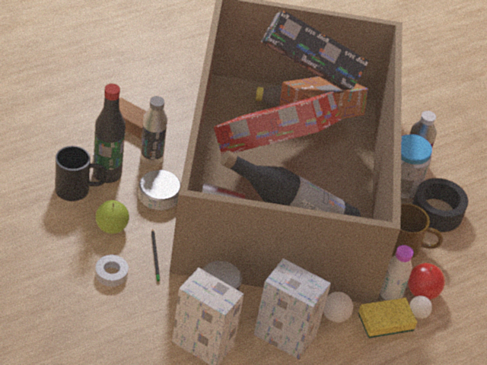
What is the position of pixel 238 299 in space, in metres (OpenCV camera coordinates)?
(-0.009, 0.203, 2.081)

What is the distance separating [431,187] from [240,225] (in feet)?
1.66

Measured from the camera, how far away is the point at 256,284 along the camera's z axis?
2.30 metres

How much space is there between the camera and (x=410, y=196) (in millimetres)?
2509

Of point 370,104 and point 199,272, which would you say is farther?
point 370,104

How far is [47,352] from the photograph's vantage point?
2.14 metres

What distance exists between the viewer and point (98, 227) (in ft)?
7.75

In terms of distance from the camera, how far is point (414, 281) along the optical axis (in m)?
2.30

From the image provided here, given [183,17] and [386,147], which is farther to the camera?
[183,17]

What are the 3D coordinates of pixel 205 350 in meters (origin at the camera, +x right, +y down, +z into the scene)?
(-0.068, 0.299, 2.148)

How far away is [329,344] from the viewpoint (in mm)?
2231

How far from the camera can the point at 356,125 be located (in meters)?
2.65

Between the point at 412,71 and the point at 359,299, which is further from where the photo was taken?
the point at 412,71

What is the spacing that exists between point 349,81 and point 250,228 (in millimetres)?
427

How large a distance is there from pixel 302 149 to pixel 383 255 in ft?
1.45

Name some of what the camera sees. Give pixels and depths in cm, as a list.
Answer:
- bottle (287, 187): 229.3 cm

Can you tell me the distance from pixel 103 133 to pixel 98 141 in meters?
0.03

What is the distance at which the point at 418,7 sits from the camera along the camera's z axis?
2983 mm
